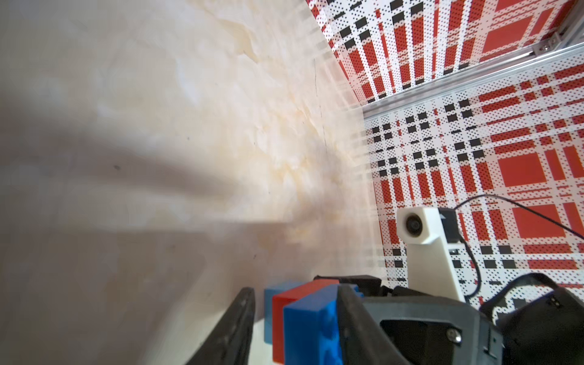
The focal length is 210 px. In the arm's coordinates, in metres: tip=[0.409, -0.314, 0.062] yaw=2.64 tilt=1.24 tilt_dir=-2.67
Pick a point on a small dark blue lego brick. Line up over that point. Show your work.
Small dark blue lego brick: pixel (311, 326)
Where the gripper would land: (225, 293)
Gap right in the picture ≈ 0.008 m
Gap up in the picture ≈ -0.013 m
Picture right, in the arm's axes = (cos(yaw), sin(yaw)) = (cos(2.64), sin(2.64)) = (-0.877, 0.481)
Picture up, in the arm's axes = (-sin(yaw), cos(yaw)) = (-0.481, -0.877)
Move = gap right × picture right + gap up × picture up = 0.008 × (-0.877, 0.481) + (-0.013) × (-0.481, -0.877) = (-0.001, 0.015) m
Target = tip + move = (0.409, -0.314) + (-0.001, 0.015) = (0.408, -0.299) m
Distance to move = √((-0.001)² + 0.015²) = 0.015 m
Lined up before the move (within 0.02 m)? 0.015 < 0.02, so yes
